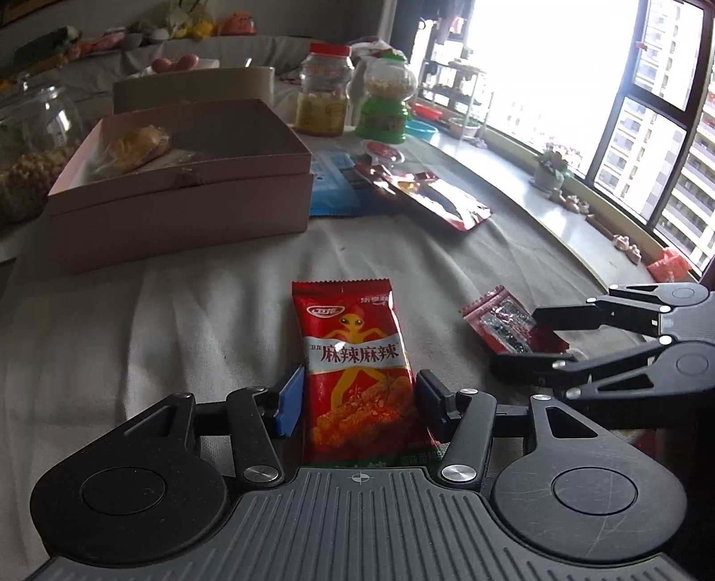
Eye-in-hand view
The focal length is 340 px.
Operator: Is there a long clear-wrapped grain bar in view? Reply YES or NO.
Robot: NO
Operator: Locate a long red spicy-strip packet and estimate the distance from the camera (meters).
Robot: (358, 366), 0.15 m
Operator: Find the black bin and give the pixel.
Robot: no black bin in this image
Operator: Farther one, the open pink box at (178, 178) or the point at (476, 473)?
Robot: open pink box at (178, 178)
